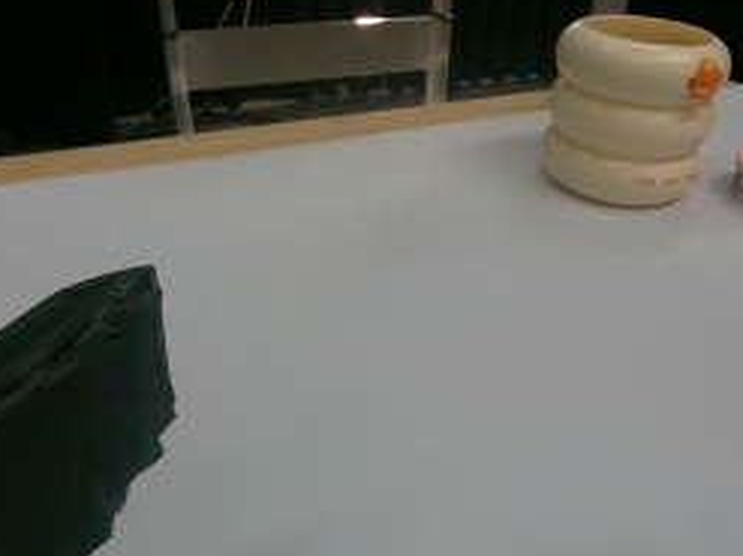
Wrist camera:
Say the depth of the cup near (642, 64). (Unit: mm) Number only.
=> 363
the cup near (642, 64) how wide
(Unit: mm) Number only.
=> 99
